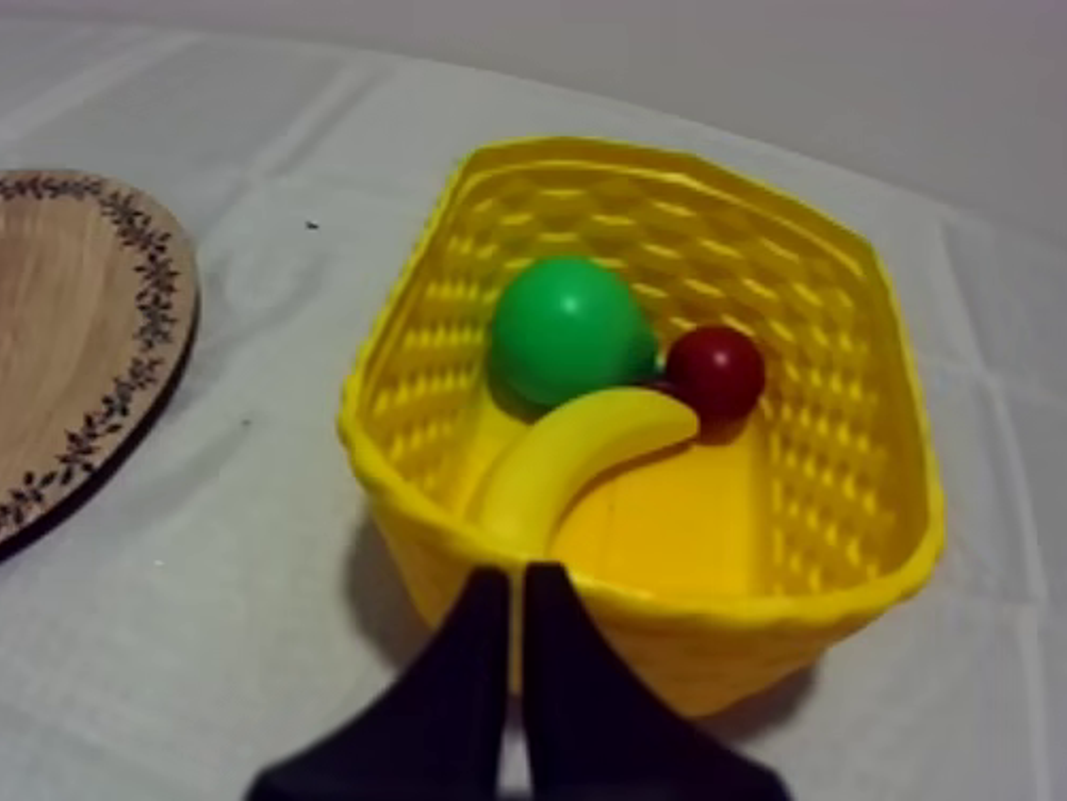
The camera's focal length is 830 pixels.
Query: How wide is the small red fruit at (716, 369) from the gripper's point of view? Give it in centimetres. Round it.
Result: 5 centimetres
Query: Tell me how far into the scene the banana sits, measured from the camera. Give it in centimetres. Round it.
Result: 32 centimetres
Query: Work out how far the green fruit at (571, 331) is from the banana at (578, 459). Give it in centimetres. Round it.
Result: 6 centimetres
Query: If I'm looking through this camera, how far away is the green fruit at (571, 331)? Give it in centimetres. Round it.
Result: 34 centimetres
